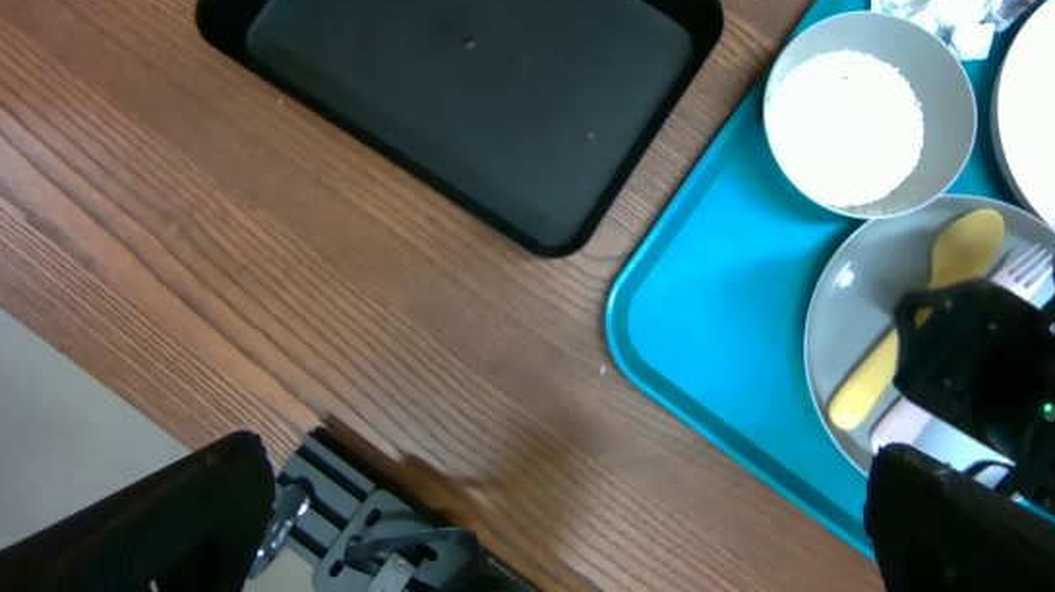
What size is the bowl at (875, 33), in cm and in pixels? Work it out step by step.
Actual span ≈ 11.9 cm
Edges: (870, 12), (870, 217)
Span in the image = 217 − 12 = 205 px
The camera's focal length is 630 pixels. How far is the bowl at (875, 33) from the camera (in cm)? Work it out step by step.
Distance = focal length × actual span / span in the image = 630 × 11.9 / 205 = 36.6 cm
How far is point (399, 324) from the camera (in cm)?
39.3
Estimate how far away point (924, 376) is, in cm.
28.9
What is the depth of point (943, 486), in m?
0.078
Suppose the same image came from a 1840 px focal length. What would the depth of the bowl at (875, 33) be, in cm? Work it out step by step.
Distance = focal length × actual span / span in the image = 1840 × 11.9 / 205 = 106.8 cm
